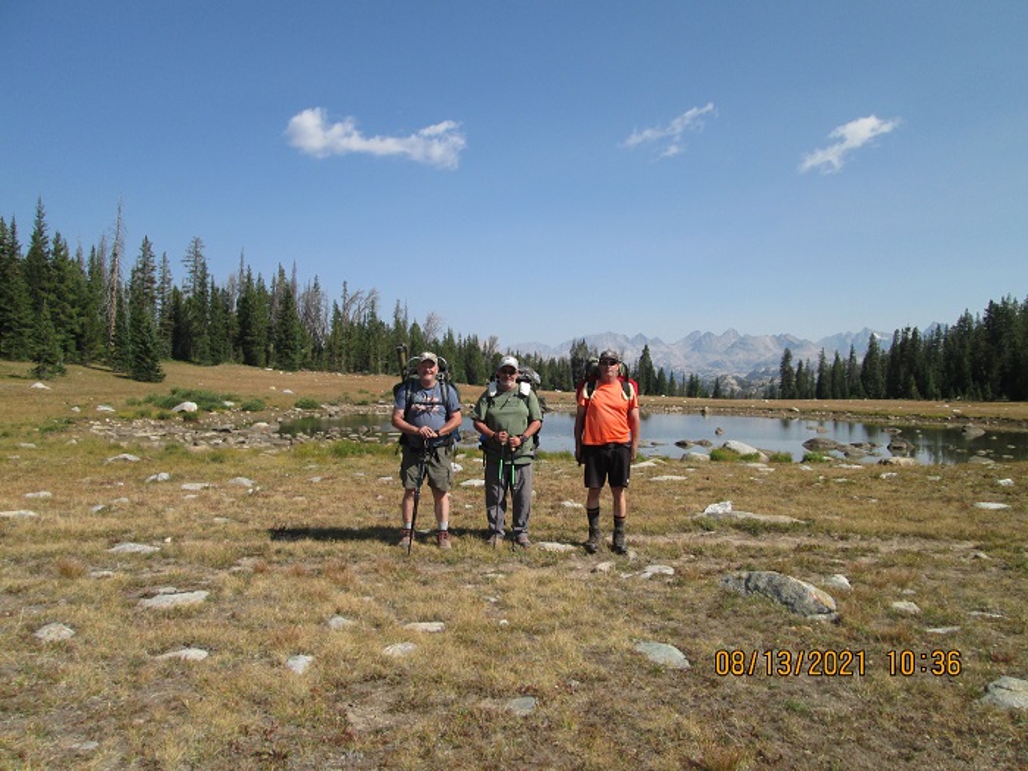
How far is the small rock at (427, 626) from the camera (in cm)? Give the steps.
Edges: (404, 627), (445, 627)
Actual span ~ 35.0 cm
Apparent span = 445 - 404 = 41 px
Focal length ~ 590 px
Depth = focal length * actual span / apparent span = 590 * 35.0 / 41 = 503.7 cm
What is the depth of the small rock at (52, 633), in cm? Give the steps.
Edges: (34, 633), (75, 633)
Actual span ~ 31.4 cm
Apparent span = 75 - 34 = 41 px
Depth = focal length * actual span / apparent span = 590 * 31.4 / 41 = 451.9 cm
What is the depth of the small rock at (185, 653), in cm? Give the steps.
Edges: (157, 656), (208, 656)
Actual span ~ 38.0 cm
Apparent span = 208 - 157 = 51 px
Depth = focal length * actual span / apparent span = 590 * 38.0 / 51 = 439.6 cm
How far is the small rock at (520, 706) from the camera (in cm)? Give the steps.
Edges: (504, 707), (536, 705)
Actual span ~ 20.8 cm
Apparent span = sqrt((536 - 504)**2 + (707 - 705)**2) = 32 px
Depth = focal length * actual span / apparent span = 590 * 20.8 / 32 = 383.5 cm
